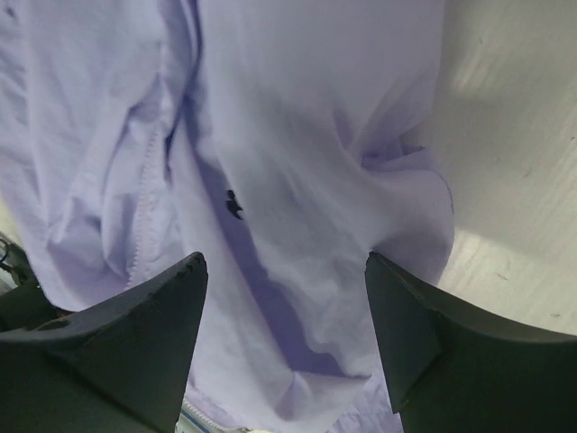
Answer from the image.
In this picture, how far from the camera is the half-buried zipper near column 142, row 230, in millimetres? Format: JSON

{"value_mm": 214}

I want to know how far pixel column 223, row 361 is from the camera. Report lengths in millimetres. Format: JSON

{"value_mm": 174}

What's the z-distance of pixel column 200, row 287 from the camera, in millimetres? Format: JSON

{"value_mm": 137}

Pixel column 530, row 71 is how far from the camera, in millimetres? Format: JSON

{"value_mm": 129}

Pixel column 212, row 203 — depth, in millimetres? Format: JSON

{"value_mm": 176}

